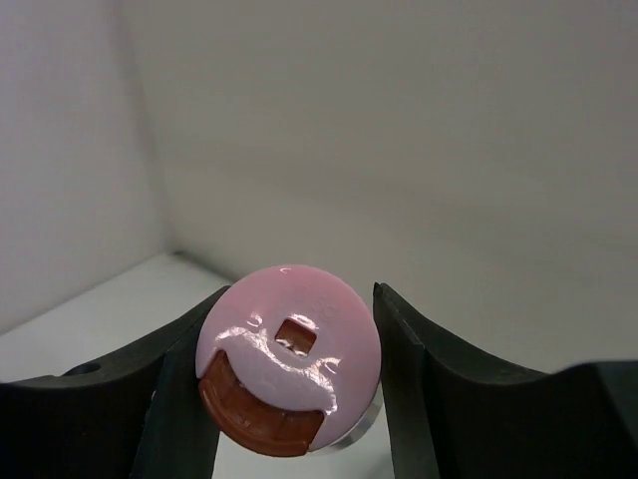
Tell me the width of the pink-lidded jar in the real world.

4.7 cm

